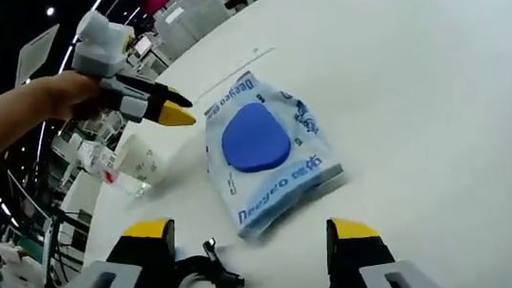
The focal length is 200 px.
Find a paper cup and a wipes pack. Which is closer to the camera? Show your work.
Paper cup: pixel (140, 163), depth ~ 31.9 cm
Wipes pack: pixel (270, 155), depth ~ 20.6 cm
Depths: 20.6 < 31.9
Closer to the camera: wipes pack
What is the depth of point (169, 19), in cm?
102.2
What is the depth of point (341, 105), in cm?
21.2
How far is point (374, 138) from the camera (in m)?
0.165
